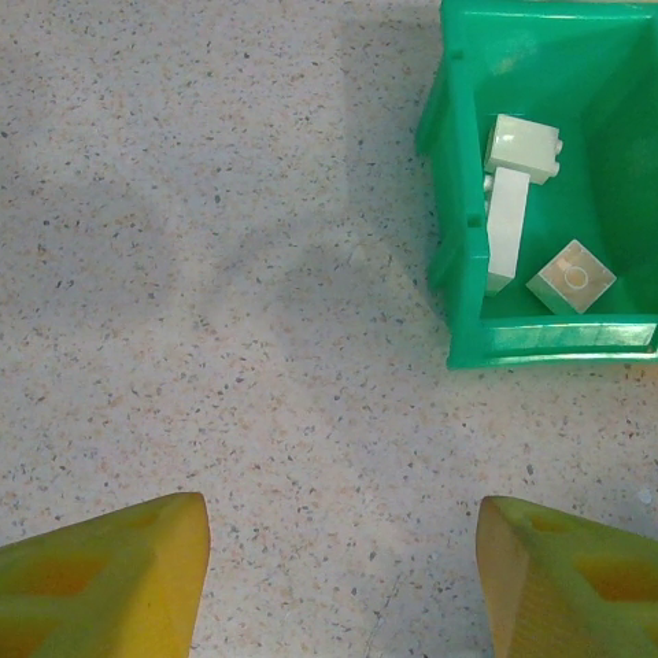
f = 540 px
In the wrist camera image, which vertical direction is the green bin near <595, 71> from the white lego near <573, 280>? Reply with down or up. Up.
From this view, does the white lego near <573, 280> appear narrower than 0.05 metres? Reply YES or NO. YES.
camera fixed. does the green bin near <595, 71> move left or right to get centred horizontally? Left.
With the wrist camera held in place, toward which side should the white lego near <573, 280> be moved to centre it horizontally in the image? Left.
